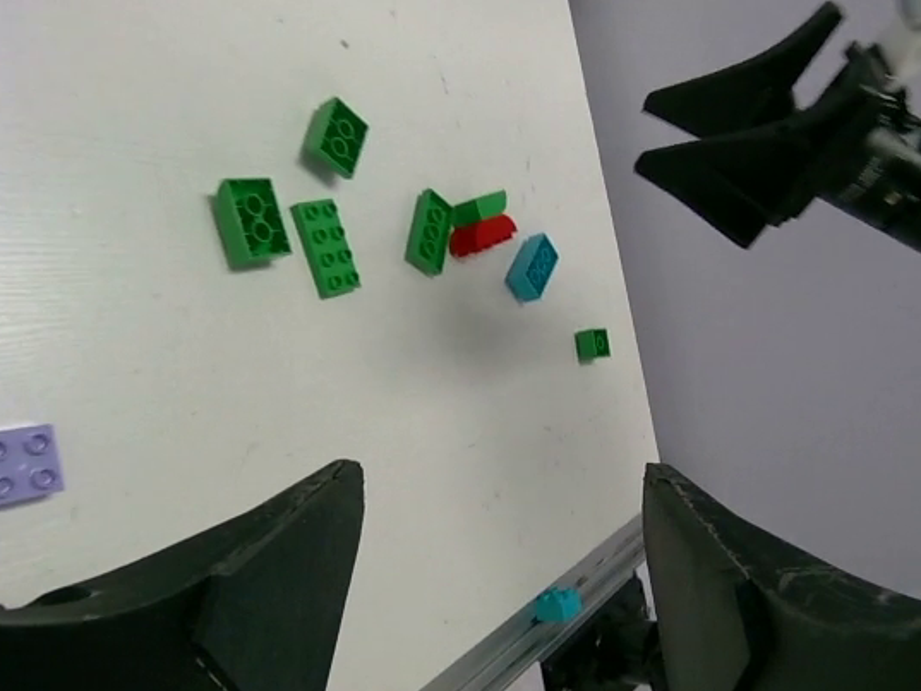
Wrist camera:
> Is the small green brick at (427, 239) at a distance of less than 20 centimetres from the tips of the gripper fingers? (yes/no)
No.
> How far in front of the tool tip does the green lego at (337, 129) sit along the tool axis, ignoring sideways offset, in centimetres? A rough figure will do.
35 centimetres.
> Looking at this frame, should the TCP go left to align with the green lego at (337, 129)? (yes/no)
Yes.
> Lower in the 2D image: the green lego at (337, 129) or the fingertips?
The fingertips.
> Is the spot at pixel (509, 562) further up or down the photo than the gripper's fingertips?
Down.
